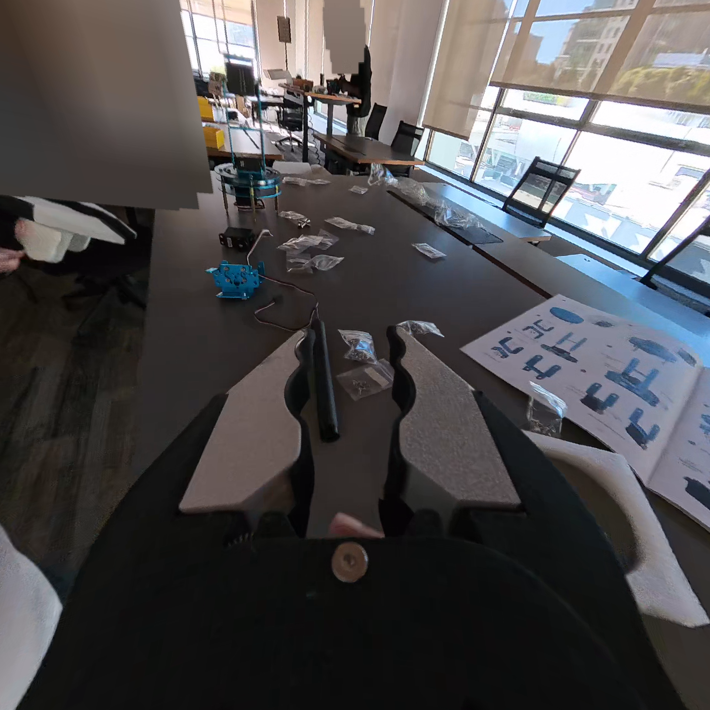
depth from camera for point <599, 112>
Round it. 2.9 metres
What's the distance from my viewpoint to point <123, 280>? Round it. 1.7 metres
For this image, determine the depth of point <597, 146>. Round it. 2.9 metres
Which is nearer to us in this shot, point <20, 665> or point <218, 94>? Point <20, 665>
Depth-wise, point <480, 445> or point <688, 503>: which comes first? Point <480, 445>
